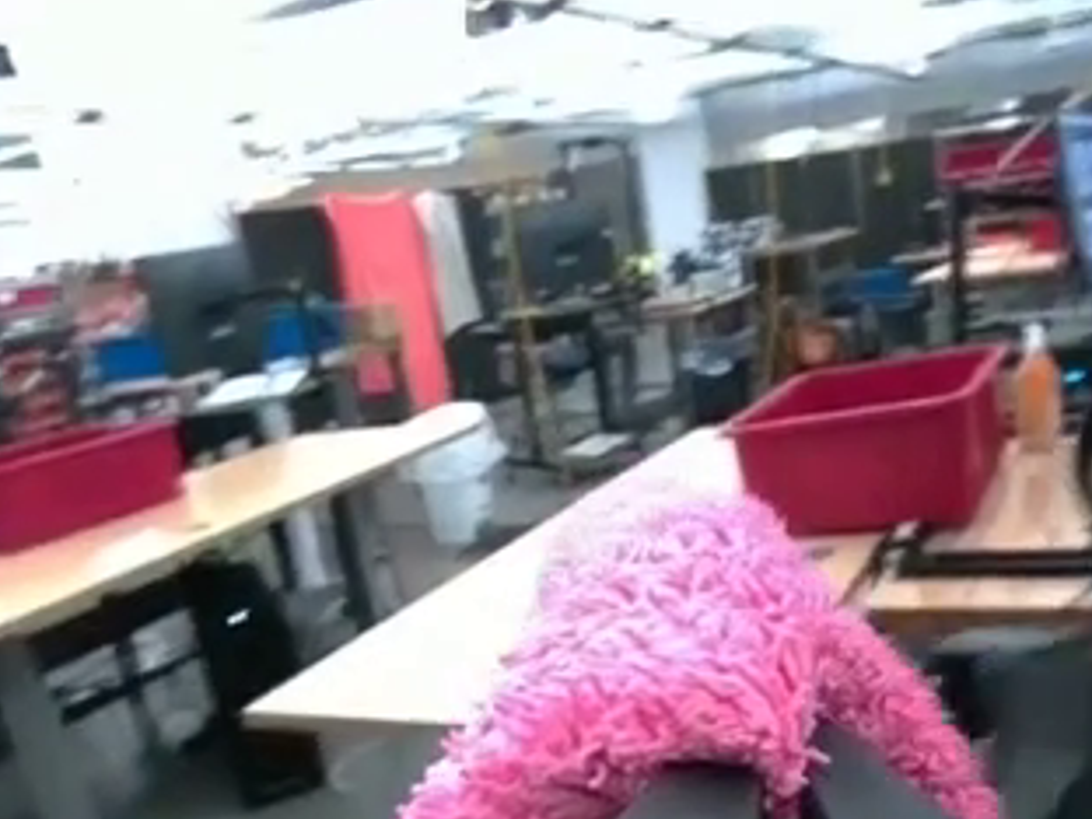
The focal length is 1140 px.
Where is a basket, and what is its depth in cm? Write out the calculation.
Position in the image: (43, 488)
Opposite edges: (36, 440), (63, 535)
Size in the image = √((63 - 36)² + (535 - 440)²) = 99 px
True size ≈ 24.9 cm
Distance from the camera = focal length · true size / size in the image = 1140 · 24.9 / 99 = 286.7 cm
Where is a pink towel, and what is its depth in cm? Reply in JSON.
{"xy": [687, 656], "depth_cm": 9.5}
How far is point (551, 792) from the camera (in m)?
0.094
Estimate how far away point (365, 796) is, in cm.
324.1
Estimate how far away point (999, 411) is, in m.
2.184
